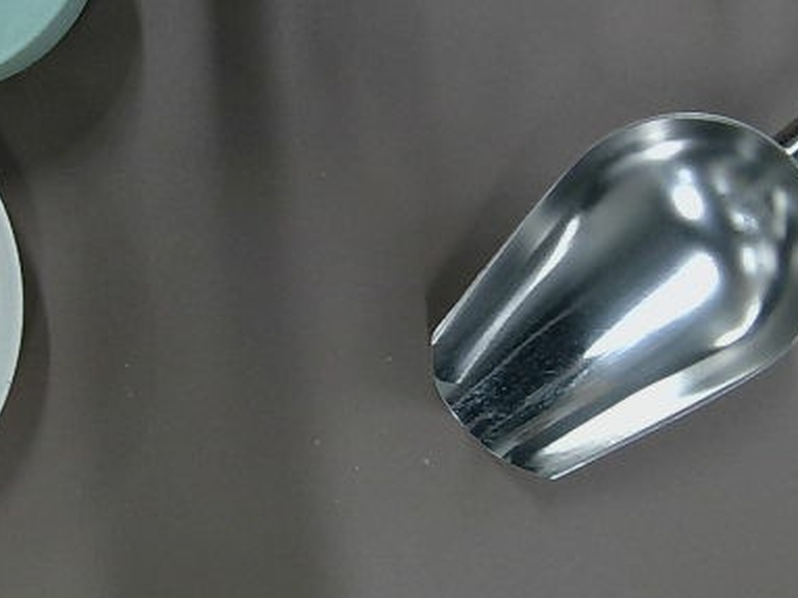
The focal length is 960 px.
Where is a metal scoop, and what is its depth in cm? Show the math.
Position in the image: (665, 273)
Edges: (682, 116), (797, 336)
Span in pixels = √((797 − 682)² + (336 − 116)²) = 248 px
Actual span ≈ 8.5 cm
Depth = focal length × actual span ÷ span in pixels = 960 × 8.5 ÷ 248 = 32.9 cm
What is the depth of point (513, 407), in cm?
35.9
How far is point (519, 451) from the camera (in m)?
0.361
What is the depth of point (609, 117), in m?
0.374
